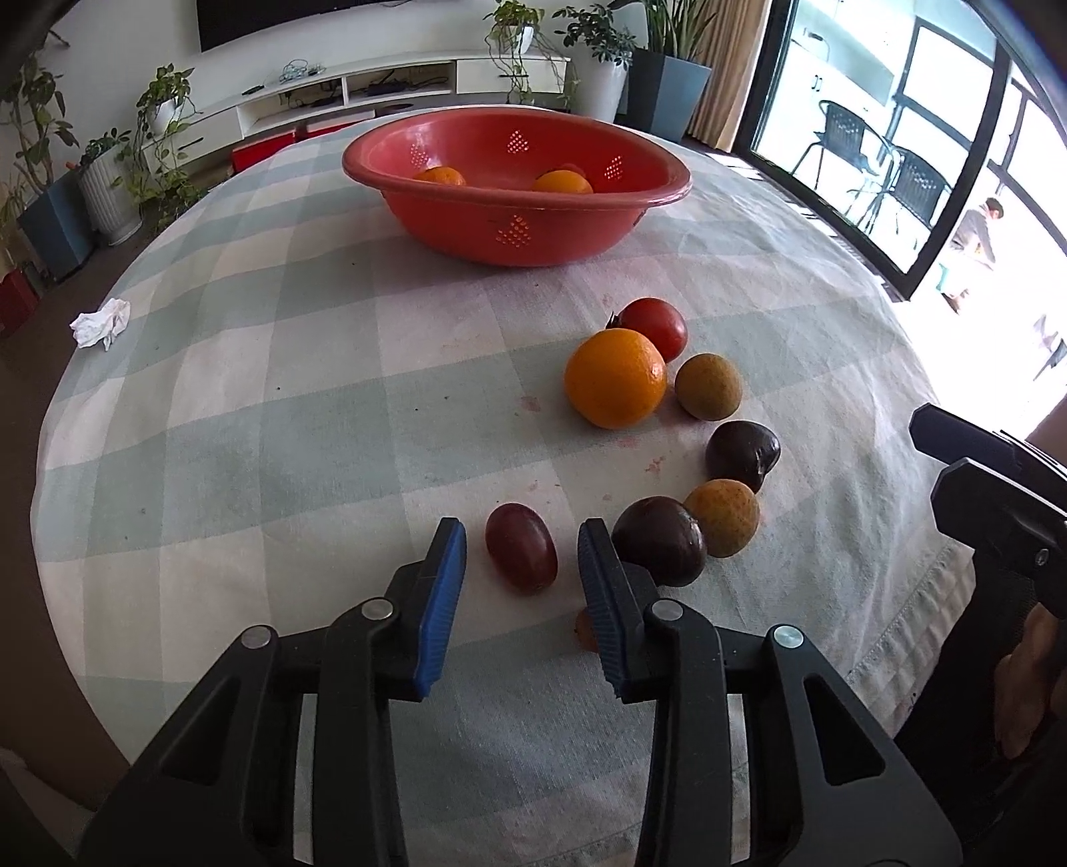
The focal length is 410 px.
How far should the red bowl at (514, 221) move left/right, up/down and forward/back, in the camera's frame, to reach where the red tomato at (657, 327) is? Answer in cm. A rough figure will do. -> right: 6; down: 5; back: 0
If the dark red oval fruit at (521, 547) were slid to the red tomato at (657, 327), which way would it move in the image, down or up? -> up
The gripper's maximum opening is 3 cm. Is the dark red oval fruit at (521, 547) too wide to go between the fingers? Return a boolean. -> False
